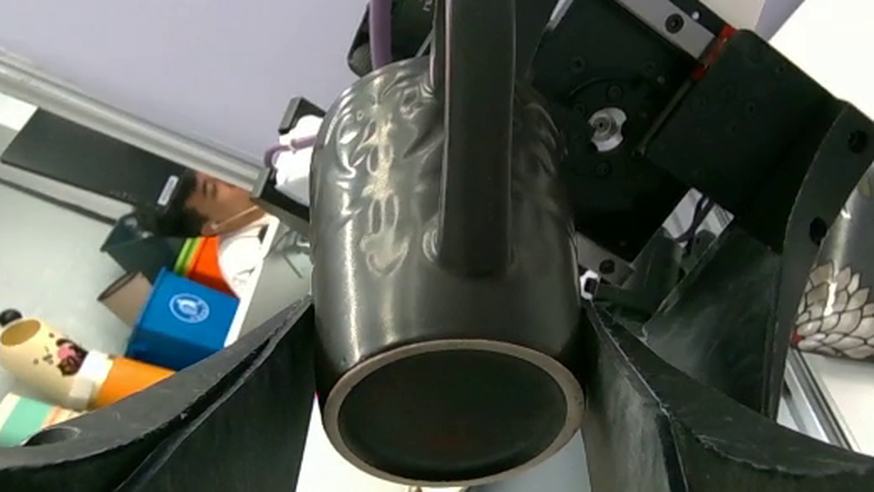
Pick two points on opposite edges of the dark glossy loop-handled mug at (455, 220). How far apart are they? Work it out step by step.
Real size ≈ 5.5 cm
Opposite edges: (312, 228), (567, 214)
Apparent size = √((567 − 312)² + (228 − 214)²) = 255 px
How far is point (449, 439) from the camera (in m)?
0.134
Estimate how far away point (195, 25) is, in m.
0.708
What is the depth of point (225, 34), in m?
0.715
